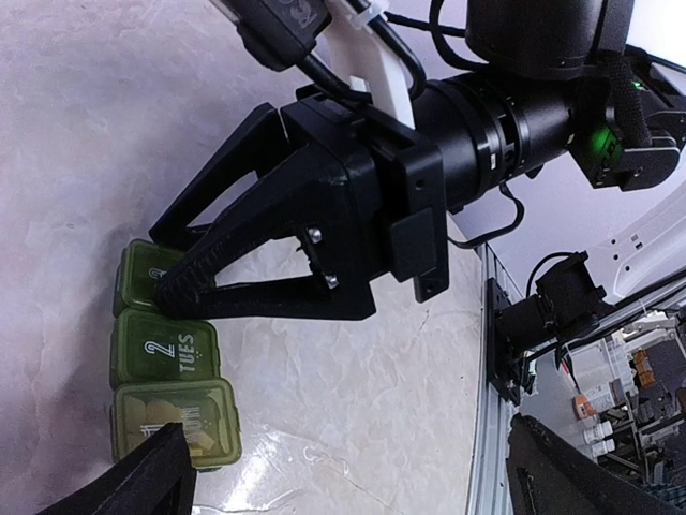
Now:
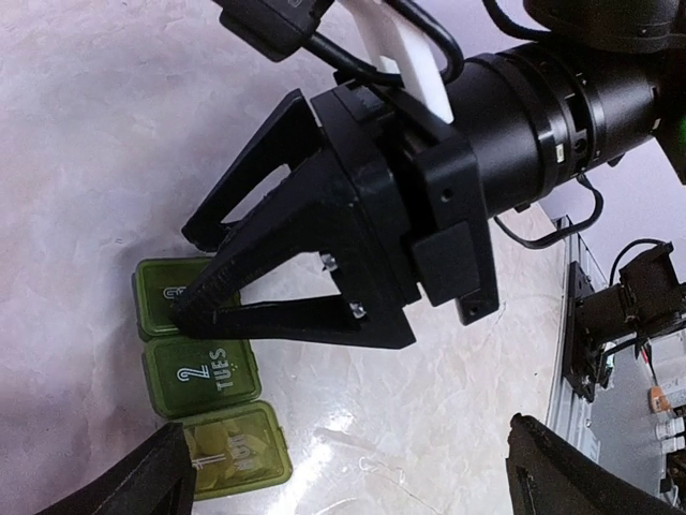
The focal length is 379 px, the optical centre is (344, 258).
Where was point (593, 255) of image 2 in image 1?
[509, 274]
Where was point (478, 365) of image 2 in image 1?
[407, 365]
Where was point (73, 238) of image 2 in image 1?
[26, 219]
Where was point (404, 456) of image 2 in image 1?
[346, 448]
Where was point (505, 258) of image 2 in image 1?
hidden
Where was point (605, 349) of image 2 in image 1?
[526, 356]
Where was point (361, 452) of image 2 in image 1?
[305, 442]
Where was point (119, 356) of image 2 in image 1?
[68, 337]
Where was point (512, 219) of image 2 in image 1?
hidden
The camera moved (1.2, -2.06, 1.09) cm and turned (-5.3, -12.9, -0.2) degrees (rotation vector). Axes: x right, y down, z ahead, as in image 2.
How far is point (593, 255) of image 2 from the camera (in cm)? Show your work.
Match in image 1: (509, 274)
Lens distortion: too large to triangulate
Depth ≈ 56.0 cm
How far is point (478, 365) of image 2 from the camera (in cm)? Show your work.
Match in image 1: (407, 365)
Lens distortion: too large to triangulate
Depth ≈ 25.3 cm
